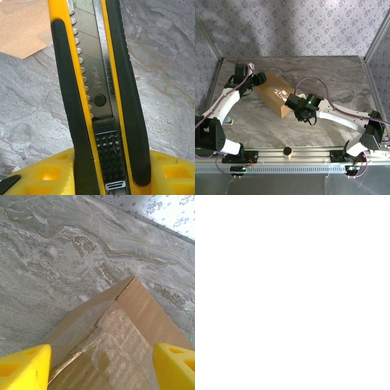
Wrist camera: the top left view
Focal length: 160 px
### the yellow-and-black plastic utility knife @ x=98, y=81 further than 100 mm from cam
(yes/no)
No

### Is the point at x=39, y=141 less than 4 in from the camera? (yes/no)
No

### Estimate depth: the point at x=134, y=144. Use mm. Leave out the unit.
72

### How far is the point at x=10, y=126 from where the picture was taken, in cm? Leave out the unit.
24.1

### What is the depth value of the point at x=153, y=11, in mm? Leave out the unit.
221

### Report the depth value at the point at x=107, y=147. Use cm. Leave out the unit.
7.6

